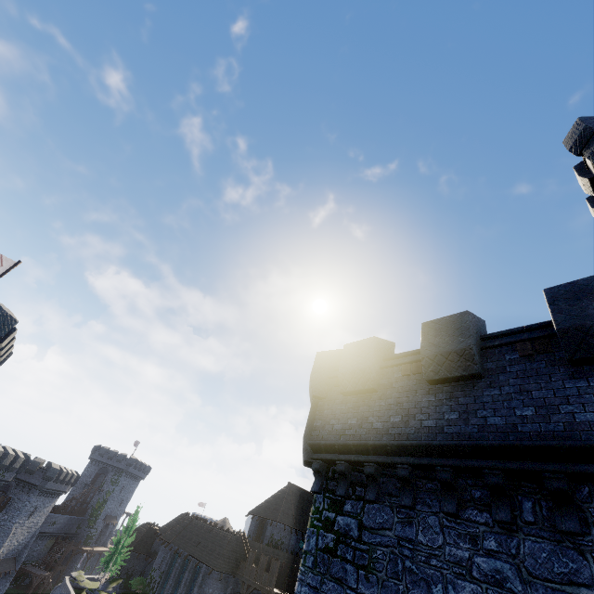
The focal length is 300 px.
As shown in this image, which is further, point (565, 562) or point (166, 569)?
point (166, 569)

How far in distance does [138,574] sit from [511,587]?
6171 cm

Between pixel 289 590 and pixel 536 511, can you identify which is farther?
pixel 289 590

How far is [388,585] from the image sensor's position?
641 centimetres

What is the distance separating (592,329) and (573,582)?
4287mm

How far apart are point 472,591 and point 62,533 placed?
273ft

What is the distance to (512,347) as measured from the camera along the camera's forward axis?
7.14 meters

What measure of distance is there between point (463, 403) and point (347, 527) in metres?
4.44

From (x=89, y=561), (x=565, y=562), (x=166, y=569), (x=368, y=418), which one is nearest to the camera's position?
(x=565, y=562)

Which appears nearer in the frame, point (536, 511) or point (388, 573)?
point (536, 511)

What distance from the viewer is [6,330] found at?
18031 millimetres

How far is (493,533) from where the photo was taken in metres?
5.75

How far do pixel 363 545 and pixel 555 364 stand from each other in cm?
611

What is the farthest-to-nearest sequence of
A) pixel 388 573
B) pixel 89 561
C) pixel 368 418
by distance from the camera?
pixel 89 561
pixel 368 418
pixel 388 573

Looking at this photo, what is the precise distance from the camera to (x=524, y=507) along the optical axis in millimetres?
5656

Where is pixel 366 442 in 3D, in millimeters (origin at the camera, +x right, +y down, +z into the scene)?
(1935, 4065, 8312)

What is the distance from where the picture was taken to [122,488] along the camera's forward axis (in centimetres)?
7094

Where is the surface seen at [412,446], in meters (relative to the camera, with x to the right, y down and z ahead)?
(2.87, 3.72, 7.37)

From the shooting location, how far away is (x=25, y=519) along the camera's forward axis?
4534 centimetres

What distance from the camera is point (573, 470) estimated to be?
17.1 ft

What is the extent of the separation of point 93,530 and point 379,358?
86808 mm

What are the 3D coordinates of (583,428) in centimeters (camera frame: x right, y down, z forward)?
(520, 239, 539)

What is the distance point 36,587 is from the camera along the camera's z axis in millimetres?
51250
